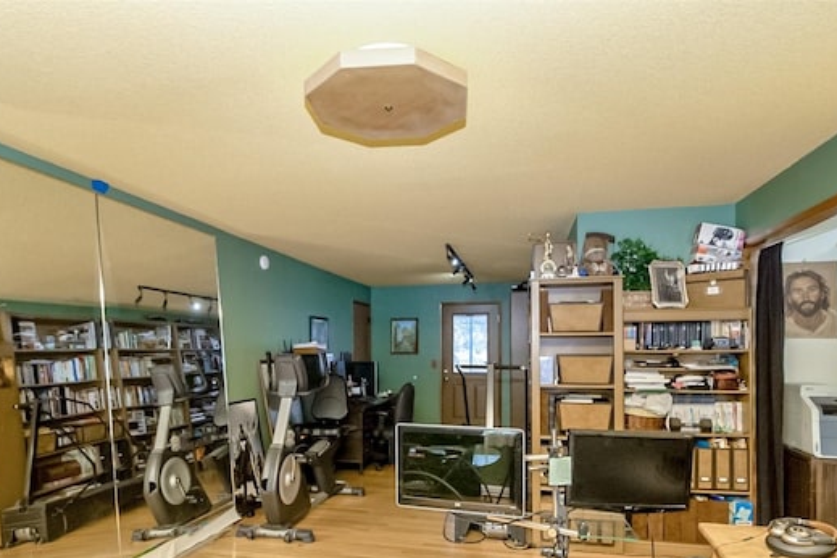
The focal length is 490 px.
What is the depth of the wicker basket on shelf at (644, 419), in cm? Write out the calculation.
Edge pixels: (625, 419), (664, 419)
Physical span ≈ 26.6 cm
Span in pixels = 664 - 625 = 39 px
Depth = focal length * physical span / span in pixels = 490 * 26.6 / 39 = 334.2 cm
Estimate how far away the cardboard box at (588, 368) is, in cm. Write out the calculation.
Edge pixels: (556, 369), (613, 369)
Physical span ≈ 39.7 cm
Span in pixels = 613 - 556 = 57 px
Depth = focal length * physical span / span in pixels = 490 * 39.7 / 57 = 341.3 cm
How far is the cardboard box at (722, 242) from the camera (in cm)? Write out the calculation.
Edge pixels: (693, 242), (745, 242)
Physical span ≈ 35.2 cm
Span in pixels = 745 - 693 = 52 px
Depth = focal length * physical span / span in pixels = 490 * 35.2 / 52 = 331.7 cm
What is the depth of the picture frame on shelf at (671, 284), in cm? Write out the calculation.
Edge pixels: (668, 260), (668, 308)
Physical span ≈ 32.7 cm
Span in pixels = 308 - 260 = 48 px
Depth = focal length * physical span / span in pixels = 490 * 32.7 / 48 = 333.8 cm
